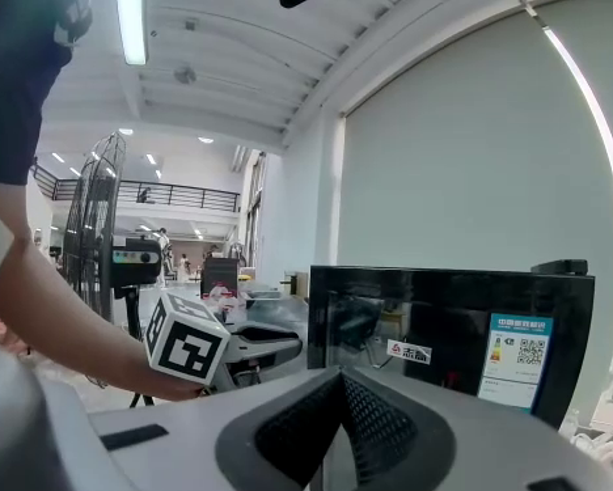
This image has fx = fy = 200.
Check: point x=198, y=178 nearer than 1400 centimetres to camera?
Yep
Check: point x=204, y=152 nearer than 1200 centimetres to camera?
Yep
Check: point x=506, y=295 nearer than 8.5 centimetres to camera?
Nope
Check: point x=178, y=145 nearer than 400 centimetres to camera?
Nope
